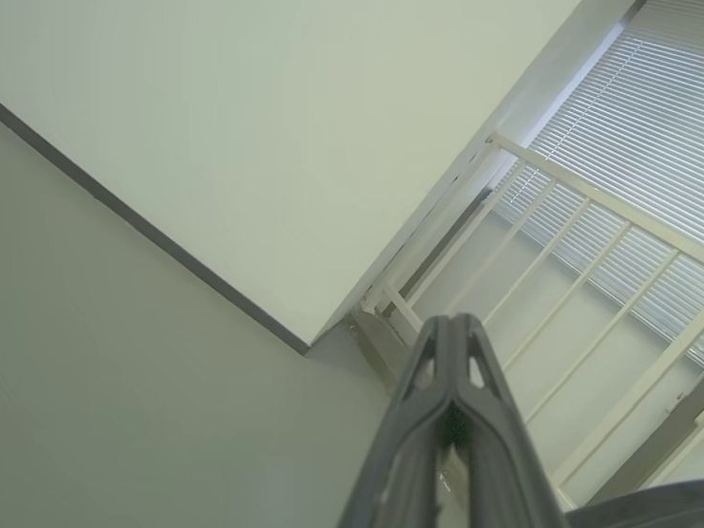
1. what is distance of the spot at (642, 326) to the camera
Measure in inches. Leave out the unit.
47.1
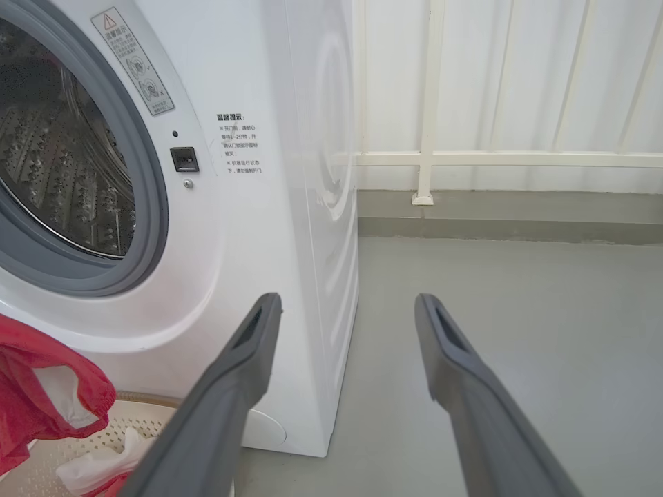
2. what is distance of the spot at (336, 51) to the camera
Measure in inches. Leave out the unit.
17.6
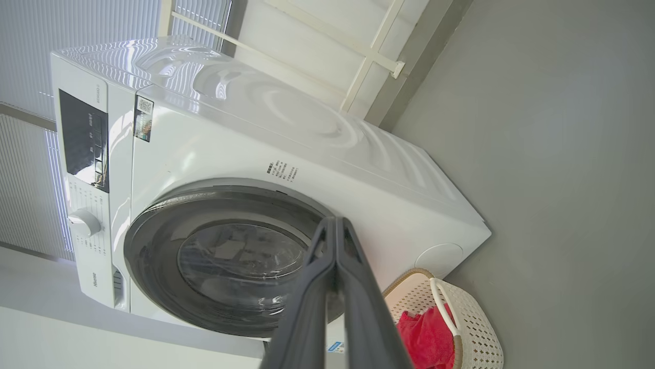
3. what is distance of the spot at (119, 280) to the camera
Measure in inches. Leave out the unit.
22.7
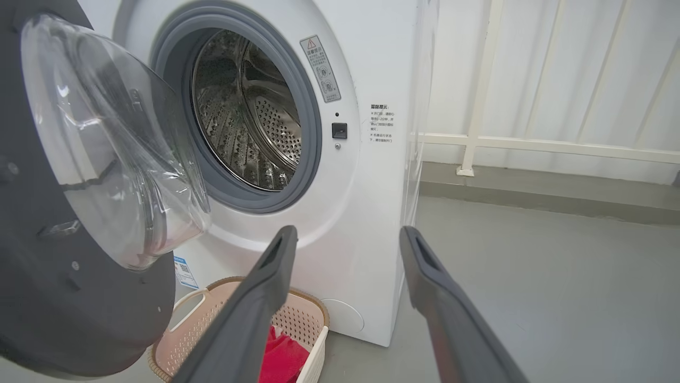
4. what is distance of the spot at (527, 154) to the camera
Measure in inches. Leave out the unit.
46.7
